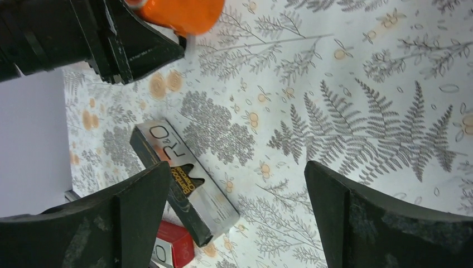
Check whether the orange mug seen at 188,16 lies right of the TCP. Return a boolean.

False

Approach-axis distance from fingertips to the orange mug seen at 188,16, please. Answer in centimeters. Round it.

Estimated 18 centimeters.

